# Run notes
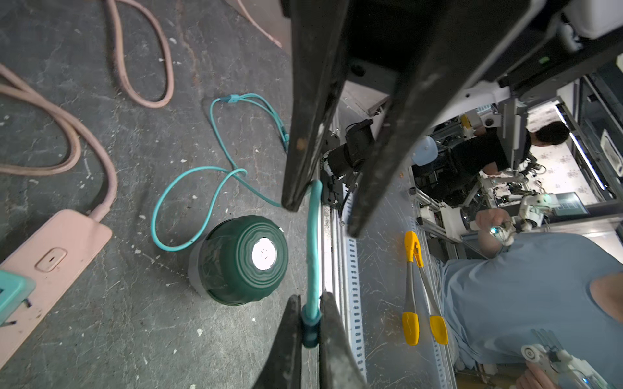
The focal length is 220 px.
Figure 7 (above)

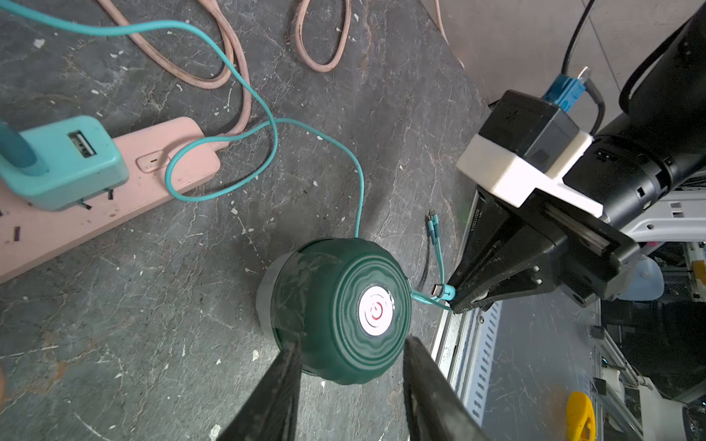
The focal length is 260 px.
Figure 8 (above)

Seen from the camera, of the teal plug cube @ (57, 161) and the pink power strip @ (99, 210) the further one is the pink power strip.
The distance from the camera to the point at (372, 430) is 27.4 centimetres.
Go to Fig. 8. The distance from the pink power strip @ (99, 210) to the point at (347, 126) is 23.7 centimetres.
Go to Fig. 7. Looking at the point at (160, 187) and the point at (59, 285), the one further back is the point at (160, 187).
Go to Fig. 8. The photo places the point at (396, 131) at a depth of 36.5 centimetres.
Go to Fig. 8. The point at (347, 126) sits 31.3 centimetres from the camera.
